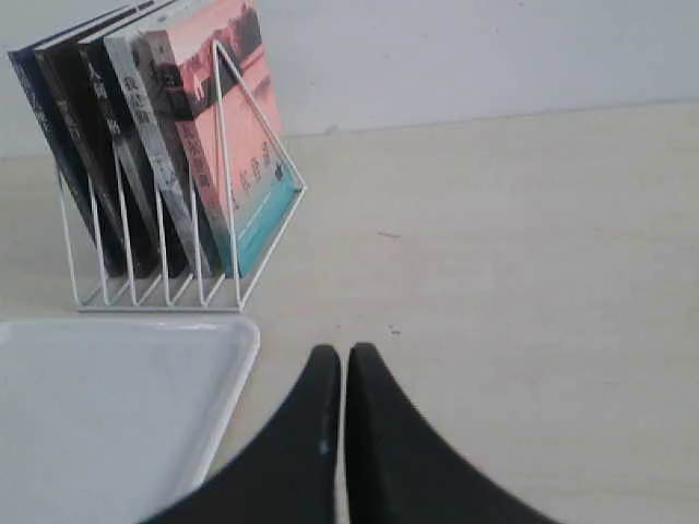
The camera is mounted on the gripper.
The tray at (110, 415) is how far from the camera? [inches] 14.6
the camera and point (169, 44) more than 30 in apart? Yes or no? no
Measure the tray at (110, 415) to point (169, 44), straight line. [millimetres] 251
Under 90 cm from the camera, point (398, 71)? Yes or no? yes
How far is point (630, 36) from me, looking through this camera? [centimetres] 56.7
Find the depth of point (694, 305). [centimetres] 35.3
